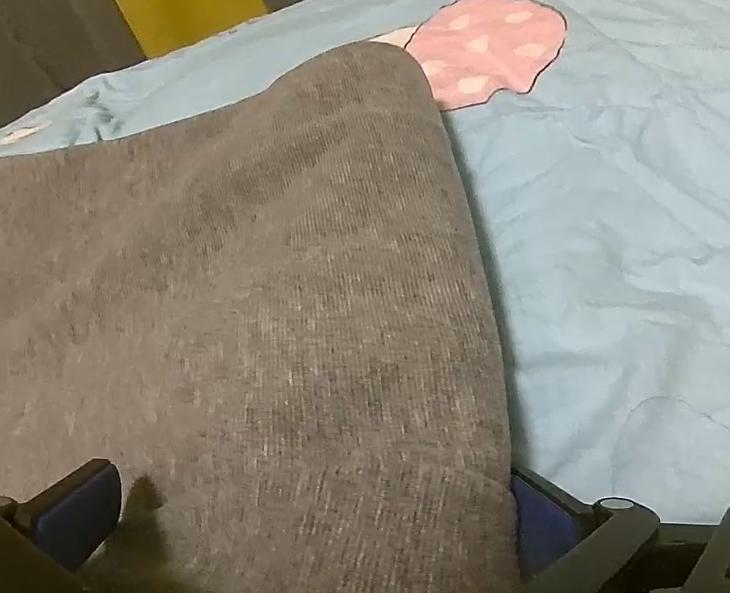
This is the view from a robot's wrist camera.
* **camera range to point column 156, row 122:** 14.8 inches
* **distance from camera to point column 727, row 306:** 6.8 inches
* **closer to viewer point column 639, row 466 vs point column 728, row 287:** point column 639, row 466
* **distance from point column 51, row 537 to point column 639, row 466:** 5.5 inches
* **nearer of point column 371, row 134 and point column 51, row 537:** point column 51, row 537
* **lens-to-point column 166, row 309 distance:** 8.2 inches
* **range point column 166, row 309 to point column 728, row 287:** 7.6 inches
